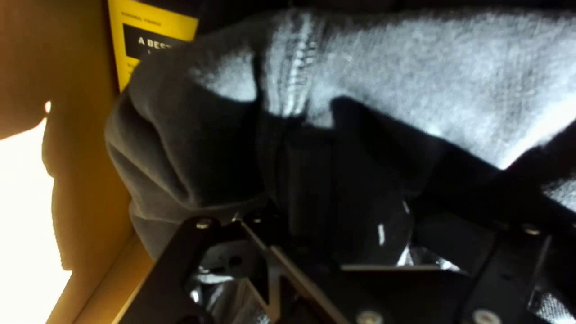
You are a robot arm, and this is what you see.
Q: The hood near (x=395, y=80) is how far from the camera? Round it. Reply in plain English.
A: Somewhere near 10 cm.
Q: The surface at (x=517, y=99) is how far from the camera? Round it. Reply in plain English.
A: Somewhere near 10 cm.
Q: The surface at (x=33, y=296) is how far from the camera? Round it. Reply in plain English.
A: Somewhere near 20 cm.
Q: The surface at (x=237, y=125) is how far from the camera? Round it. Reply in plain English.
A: Somewhere near 12 cm.
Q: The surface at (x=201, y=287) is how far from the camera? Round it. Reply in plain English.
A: Somewhere near 9 cm.
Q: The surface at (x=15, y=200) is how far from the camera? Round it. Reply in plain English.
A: Somewhere near 17 cm.
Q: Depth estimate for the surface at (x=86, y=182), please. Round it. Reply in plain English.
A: 22 cm.
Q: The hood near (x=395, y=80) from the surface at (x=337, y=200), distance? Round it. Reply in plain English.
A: Straight line: 5 cm.
